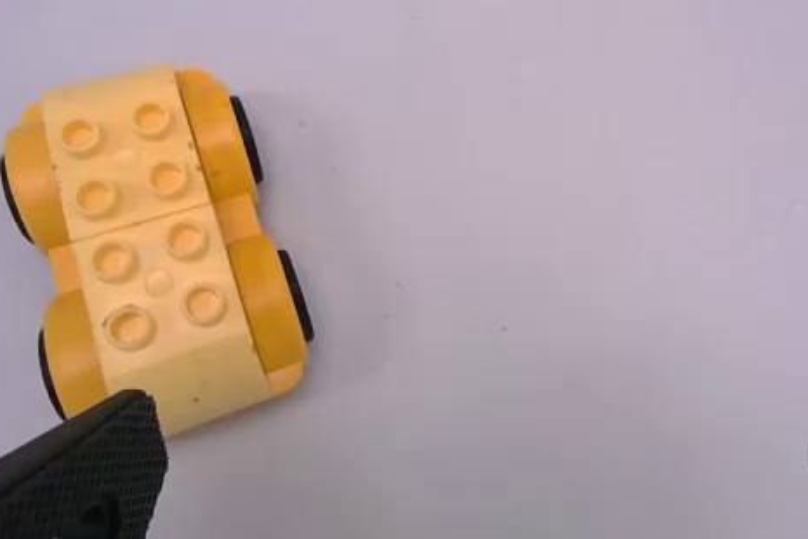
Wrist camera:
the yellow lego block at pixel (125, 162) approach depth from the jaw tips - 0.077 meters
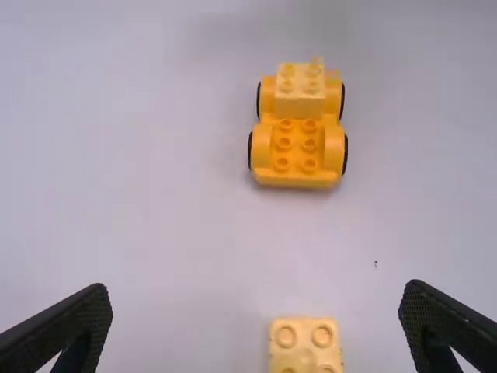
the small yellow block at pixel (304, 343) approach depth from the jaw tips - 0.020 meters
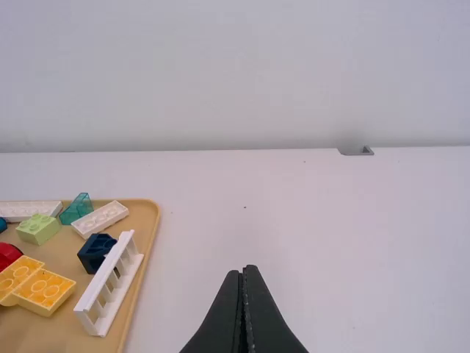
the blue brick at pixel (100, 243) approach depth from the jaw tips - 0.177 meters
